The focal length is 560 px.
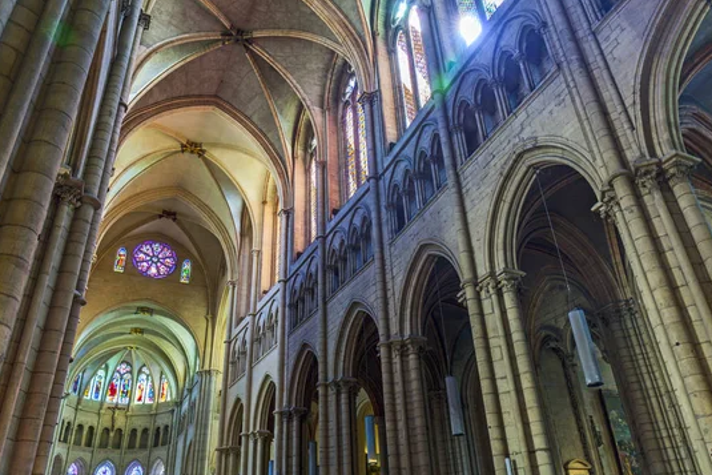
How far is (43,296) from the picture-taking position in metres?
6.43

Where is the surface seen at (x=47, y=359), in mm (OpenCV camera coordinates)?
(-3654, 1449, 6648)

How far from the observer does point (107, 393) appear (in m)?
41.8

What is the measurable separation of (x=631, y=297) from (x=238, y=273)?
17.9 m

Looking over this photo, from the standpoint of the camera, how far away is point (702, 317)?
6082 mm

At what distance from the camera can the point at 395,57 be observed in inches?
638

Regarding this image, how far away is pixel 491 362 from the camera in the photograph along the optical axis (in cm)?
925

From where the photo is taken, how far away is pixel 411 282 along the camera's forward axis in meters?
12.4

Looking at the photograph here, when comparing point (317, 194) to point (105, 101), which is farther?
point (317, 194)

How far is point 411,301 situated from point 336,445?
4.65 metres

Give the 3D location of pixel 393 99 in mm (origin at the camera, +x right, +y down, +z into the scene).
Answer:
(1049, -3892, 15673)

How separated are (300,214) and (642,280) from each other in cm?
1527

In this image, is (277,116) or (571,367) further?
(277,116)

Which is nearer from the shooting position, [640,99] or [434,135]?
[640,99]

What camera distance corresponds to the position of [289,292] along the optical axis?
19.8m

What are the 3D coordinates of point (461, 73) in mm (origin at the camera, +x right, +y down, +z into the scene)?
(2178, -3390, 11529)

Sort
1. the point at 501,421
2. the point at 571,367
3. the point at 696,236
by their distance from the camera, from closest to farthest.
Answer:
the point at 696,236 → the point at 501,421 → the point at 571,367

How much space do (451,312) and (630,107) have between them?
11605 mm

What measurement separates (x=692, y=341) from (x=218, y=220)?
79.7ft

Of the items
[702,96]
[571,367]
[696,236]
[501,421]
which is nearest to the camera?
[696,236]

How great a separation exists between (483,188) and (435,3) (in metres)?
5.61

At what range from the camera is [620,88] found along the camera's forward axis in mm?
7645

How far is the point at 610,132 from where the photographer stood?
7.53m
